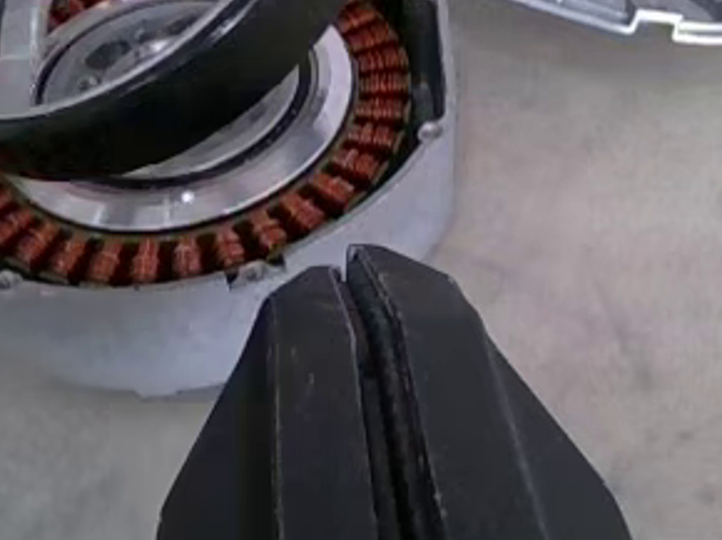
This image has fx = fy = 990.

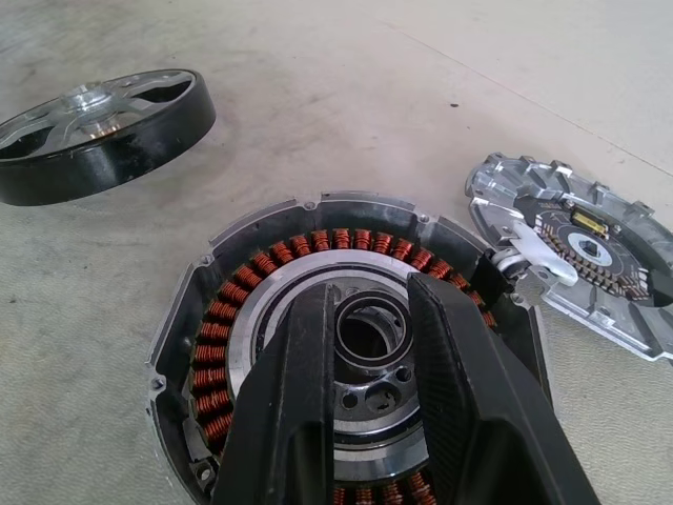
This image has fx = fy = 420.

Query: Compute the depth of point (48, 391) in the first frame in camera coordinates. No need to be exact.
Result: 0.15 m.
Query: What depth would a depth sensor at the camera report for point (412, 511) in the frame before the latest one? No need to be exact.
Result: 0.06 m.
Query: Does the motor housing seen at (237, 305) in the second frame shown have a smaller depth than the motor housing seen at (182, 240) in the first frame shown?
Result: Yes.
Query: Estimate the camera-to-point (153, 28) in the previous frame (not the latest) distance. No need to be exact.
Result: 0.16 m.
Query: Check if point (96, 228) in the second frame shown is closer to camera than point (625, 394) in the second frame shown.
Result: No.
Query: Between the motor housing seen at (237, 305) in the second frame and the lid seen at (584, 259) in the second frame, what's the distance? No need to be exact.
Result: 0.11 m.
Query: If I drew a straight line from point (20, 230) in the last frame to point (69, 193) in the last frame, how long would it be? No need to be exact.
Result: 0.04 m.
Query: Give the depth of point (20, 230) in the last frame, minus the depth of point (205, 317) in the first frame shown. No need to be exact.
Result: 0.02 m.
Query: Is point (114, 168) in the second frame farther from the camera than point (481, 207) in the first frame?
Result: No.
